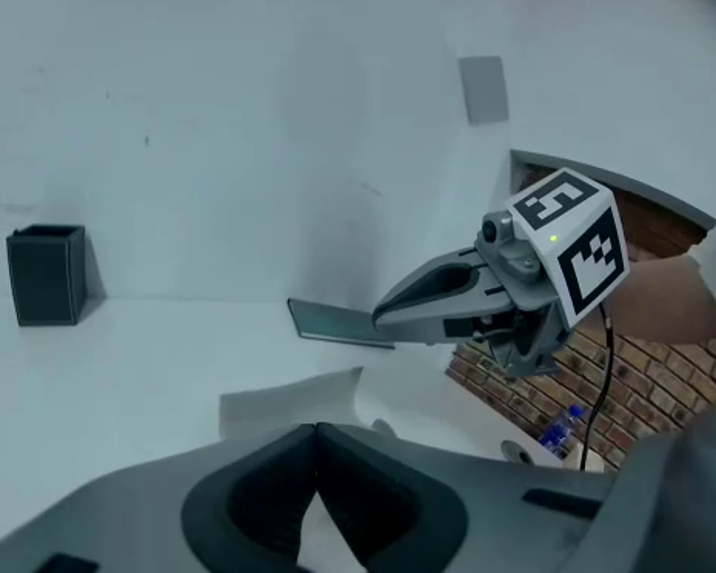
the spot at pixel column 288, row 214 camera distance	482 mm
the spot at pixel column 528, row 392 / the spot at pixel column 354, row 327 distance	801 mm
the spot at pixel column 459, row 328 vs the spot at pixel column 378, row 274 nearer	the spot at pixel column 459, row 328
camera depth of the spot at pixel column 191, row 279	380 mm
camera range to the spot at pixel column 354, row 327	536 mm
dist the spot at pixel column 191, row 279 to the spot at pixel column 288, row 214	243 mm
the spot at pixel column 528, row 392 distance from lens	787 mm
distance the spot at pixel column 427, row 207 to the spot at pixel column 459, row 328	753 mm
